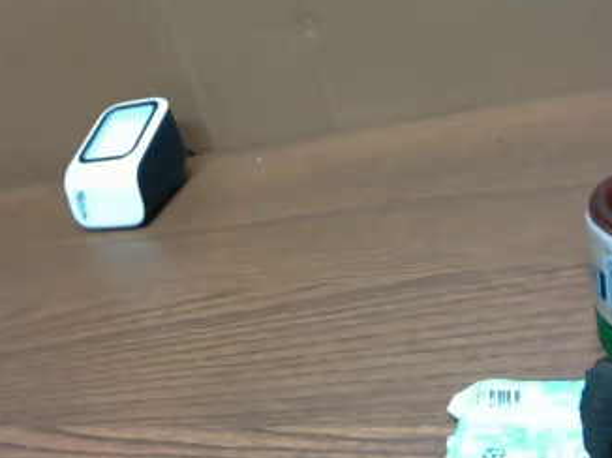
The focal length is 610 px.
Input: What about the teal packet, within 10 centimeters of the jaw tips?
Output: No
